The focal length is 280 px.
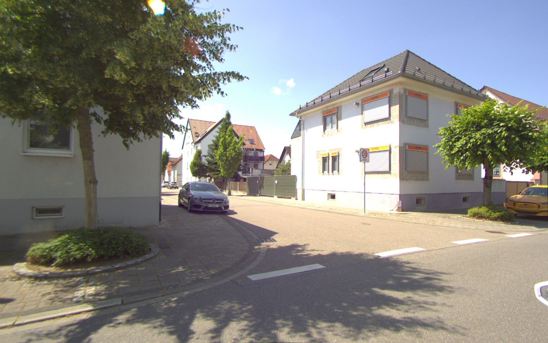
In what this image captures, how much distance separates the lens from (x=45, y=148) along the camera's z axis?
7.56 m

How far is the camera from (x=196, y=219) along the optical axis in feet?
33.0

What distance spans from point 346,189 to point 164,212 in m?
11.4

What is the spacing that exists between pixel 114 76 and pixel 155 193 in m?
5.97

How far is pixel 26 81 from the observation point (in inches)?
164

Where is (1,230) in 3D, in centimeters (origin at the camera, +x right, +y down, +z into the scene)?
(-684, 136, 700)

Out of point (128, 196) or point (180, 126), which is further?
point (128, 196)

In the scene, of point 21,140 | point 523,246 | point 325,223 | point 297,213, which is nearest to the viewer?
point 523,246

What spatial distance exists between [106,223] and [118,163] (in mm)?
1712

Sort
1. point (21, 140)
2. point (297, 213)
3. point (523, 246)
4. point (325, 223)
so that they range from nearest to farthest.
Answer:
point (523, 246), point (21, 140), point (325, 223), point (297, 213)

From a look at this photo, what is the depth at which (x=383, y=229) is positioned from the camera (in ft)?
28.7

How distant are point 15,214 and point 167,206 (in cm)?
660

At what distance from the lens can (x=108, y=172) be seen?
8.16 m

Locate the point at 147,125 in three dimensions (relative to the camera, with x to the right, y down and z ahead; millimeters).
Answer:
(-2714, -978, 5936)

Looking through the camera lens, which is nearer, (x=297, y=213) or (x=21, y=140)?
(x=21, y=140)

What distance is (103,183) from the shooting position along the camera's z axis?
8.11 metres

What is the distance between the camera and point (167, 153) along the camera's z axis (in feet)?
240

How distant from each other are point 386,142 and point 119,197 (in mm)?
13130

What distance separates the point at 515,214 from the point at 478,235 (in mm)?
8666

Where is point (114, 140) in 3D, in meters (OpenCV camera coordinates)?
(-4.73, -0.92, 8.21)

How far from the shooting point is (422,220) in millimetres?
11495

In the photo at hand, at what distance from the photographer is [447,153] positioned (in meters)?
13.2

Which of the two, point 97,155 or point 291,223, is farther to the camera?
point 291,223
